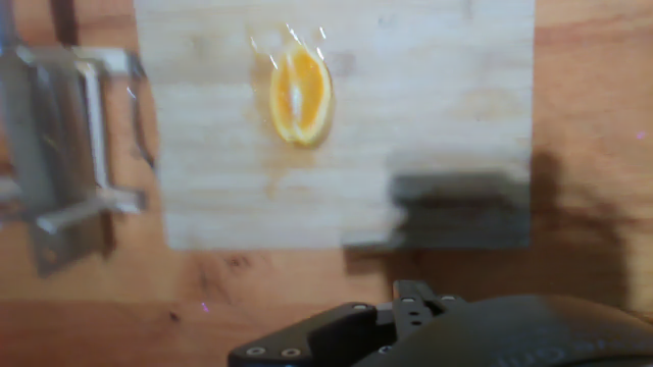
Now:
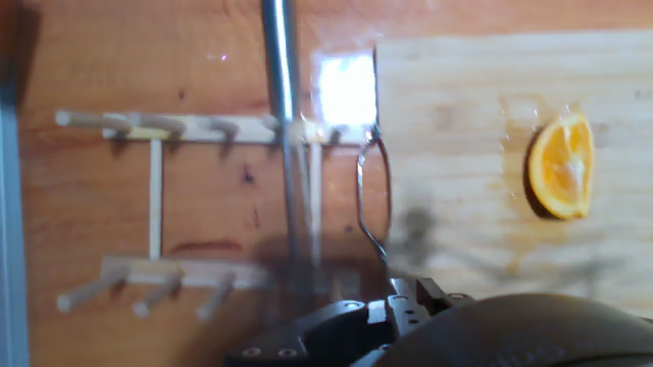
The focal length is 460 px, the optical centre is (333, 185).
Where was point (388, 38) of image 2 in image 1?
out of view
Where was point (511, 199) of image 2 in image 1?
[265, 126]
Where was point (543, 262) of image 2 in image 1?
[297, 186]
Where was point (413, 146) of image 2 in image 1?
[172, 76]
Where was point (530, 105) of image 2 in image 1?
[275, 34]
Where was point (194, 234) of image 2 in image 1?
[5, 157]
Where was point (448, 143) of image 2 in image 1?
[203, 73]
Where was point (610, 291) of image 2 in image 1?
[362, 213]
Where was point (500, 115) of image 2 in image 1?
[249, 45]
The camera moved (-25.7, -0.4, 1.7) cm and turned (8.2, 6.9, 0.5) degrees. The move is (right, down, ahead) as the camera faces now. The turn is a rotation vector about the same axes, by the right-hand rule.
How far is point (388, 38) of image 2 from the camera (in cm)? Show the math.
In image 1: out of view, so can't triangulate
Depth by eye ≈ 39.0 cm
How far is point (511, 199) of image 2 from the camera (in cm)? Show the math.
In image 1: (265, 126)
Lens distortion: small
With the camera's turn undone = (265, 126) rotated by (-8.2, -6.9, -0.5) degrees = (208, 192)
Parallax in x = 208 − 511 = -303 px
Pixels from centre = 208 − 333 = -125 px
Depth = (focal length × move right − pixels from centre × move ahead) / parallax = (460 × (-25.7) − (-125) × 1.7) / (-303) = (-11822 − (-212.5)) / (-303) = -11609.5 / (-303) = 38.3 cm
